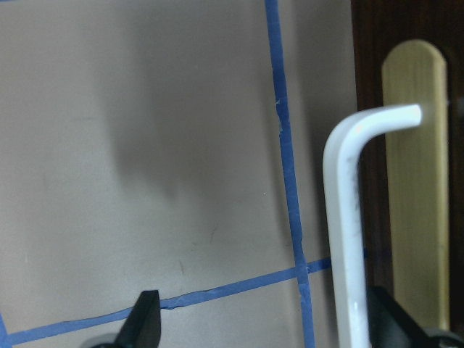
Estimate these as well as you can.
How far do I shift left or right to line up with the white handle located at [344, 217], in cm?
4.0 cm to the right.
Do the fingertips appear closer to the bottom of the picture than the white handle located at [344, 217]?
Yes.
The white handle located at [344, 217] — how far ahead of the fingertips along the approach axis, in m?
Approx. 0.005 m.
